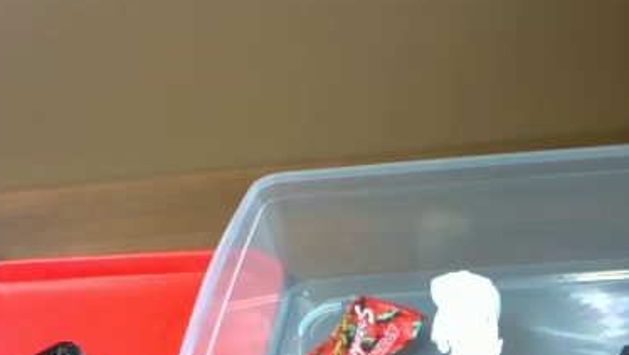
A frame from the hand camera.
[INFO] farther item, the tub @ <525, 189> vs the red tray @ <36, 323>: The red tray.
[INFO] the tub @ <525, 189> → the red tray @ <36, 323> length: 37.2 cm.
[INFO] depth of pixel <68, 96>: 62.6 cm.
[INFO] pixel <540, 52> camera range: 57.5 cm.
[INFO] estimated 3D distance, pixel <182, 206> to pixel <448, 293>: 33.2 cm.
